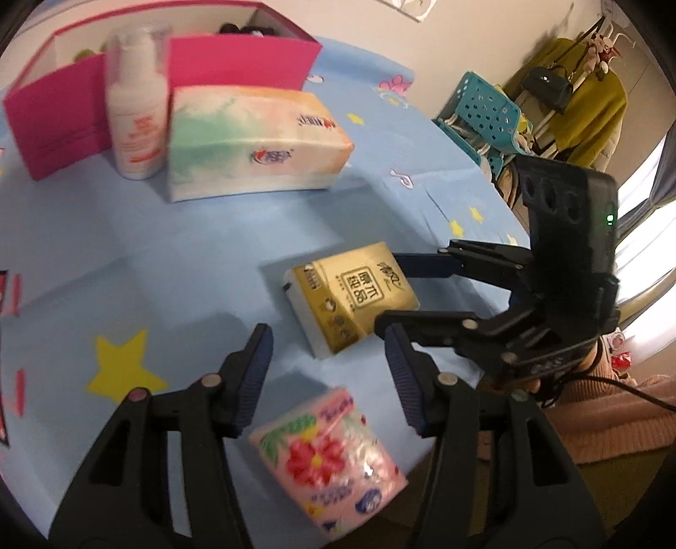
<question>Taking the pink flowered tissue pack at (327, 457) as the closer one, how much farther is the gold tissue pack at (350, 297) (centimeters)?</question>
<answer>approx. 4.7 cm</answer>
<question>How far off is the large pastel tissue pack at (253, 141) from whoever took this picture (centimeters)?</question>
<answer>approx. 13.5 cm</answer>
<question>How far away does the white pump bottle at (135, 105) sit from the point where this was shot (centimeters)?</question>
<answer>approx. 10.1 cm</answer>
